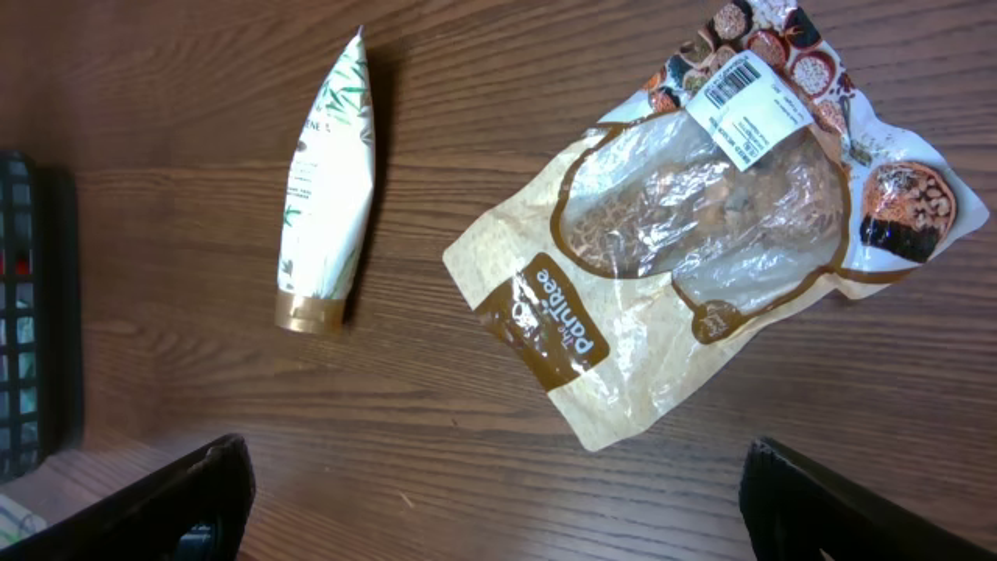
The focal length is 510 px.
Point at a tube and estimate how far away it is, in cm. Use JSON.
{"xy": [331, 178], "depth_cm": 34.7}
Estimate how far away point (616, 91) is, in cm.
29.4
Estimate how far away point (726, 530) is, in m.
0.269
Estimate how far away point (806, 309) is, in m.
0.253
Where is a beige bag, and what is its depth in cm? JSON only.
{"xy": [739, 200], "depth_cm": 24.1}
